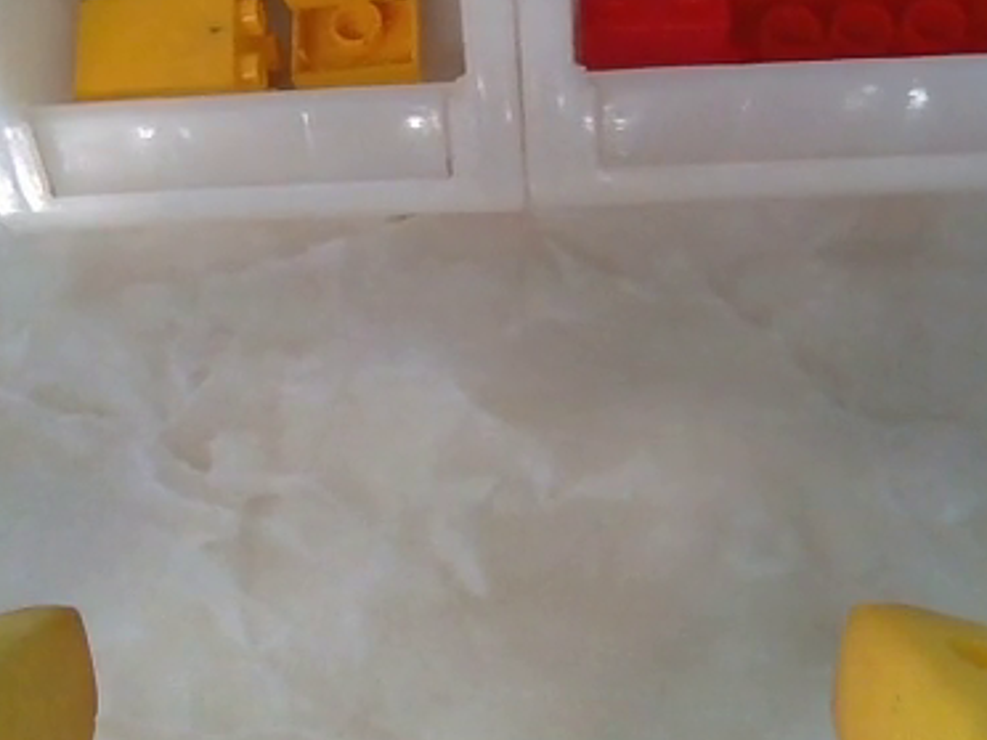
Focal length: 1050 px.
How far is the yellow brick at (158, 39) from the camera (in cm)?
24.4
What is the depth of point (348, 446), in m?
0.240
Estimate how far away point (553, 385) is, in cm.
24.0
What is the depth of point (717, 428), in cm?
23.2
